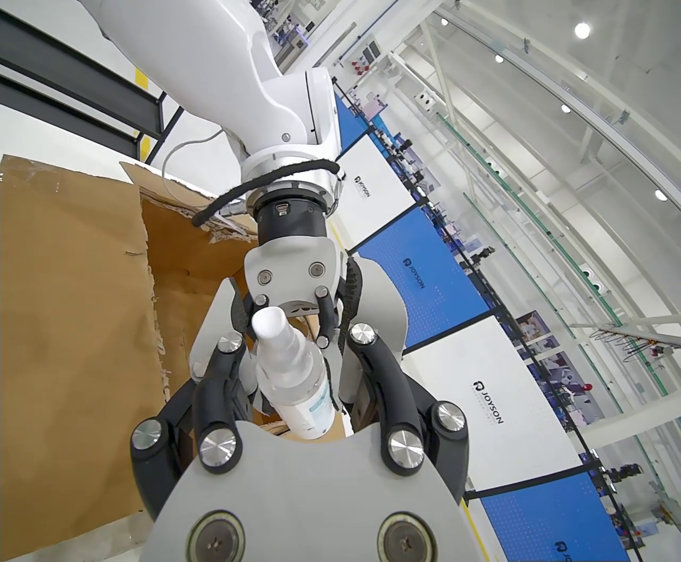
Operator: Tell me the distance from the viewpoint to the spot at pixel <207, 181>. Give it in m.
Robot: Approx. 2.00 metres
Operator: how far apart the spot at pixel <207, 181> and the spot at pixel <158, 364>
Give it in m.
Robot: Approx. 2.08 metres
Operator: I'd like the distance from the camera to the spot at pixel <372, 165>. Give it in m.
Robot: Approx. 3.48 metres
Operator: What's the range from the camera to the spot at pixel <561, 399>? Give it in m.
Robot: Approx. 2.09 metres
